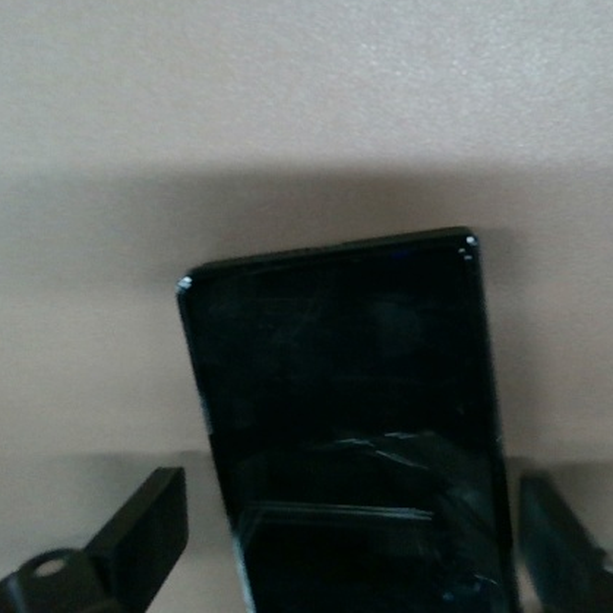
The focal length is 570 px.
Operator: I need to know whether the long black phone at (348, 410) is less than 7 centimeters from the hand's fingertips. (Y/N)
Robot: Y
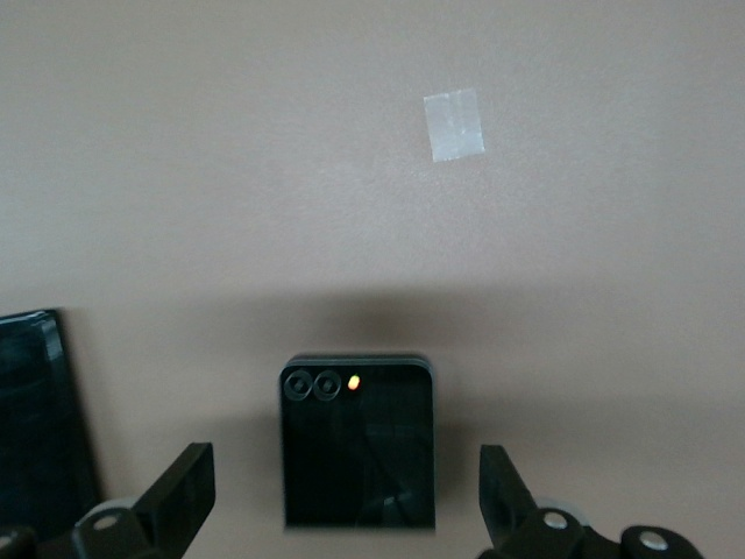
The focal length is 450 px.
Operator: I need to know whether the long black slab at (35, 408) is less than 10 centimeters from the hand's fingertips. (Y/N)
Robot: N
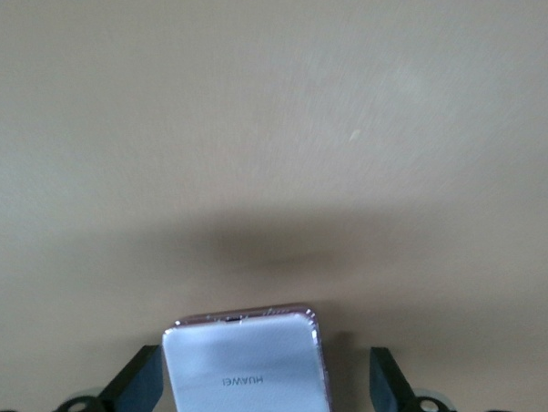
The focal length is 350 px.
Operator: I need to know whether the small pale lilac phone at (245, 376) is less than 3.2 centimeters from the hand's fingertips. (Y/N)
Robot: Y
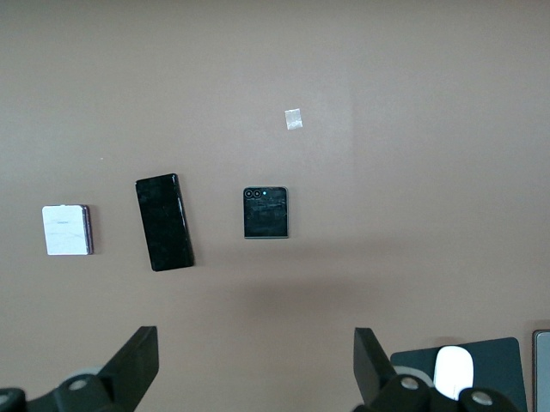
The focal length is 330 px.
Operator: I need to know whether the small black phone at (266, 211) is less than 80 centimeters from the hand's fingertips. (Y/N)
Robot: Y
